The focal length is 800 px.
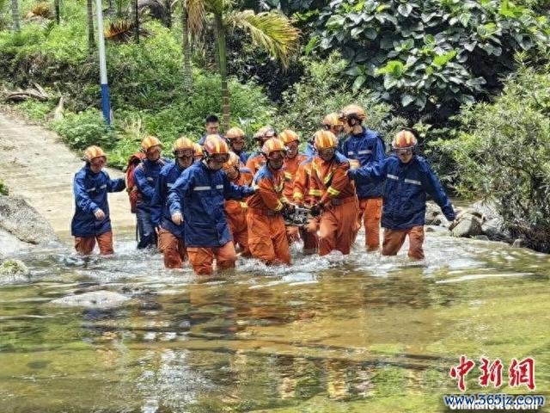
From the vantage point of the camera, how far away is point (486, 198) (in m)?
10.7

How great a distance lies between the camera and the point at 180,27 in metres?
25.3

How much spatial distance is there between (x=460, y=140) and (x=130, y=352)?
7.62m

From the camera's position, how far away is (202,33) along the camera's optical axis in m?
19.9

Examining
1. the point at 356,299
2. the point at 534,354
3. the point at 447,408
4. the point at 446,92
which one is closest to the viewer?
the point at 447,408

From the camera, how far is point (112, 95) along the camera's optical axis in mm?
21281

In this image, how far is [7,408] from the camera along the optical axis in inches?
157

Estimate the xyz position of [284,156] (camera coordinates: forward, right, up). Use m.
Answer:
(9.47, 0.12, 0.59)

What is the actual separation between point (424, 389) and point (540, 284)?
11.0ft

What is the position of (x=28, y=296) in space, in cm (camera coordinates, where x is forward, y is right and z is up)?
(758, -232, -85)

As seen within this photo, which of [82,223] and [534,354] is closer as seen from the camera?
[534,354]

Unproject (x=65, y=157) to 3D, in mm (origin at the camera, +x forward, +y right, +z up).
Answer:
(18281, -4759, 1124)

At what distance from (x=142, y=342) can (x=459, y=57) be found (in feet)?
42.9

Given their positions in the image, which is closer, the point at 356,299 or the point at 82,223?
the point at 356,299

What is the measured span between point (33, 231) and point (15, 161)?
6.39m

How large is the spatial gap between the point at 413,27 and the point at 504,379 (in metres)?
14.5

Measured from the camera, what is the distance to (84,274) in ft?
30.0

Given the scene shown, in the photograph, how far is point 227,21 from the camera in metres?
15.9

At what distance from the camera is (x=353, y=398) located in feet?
13.1

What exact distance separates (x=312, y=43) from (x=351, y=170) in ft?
34.7

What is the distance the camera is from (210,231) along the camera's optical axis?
8594 mm

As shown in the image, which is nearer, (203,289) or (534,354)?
(534,354)

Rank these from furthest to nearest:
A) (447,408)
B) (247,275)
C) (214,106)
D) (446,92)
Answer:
(214,106), (446,92), (247,275), (447,408)
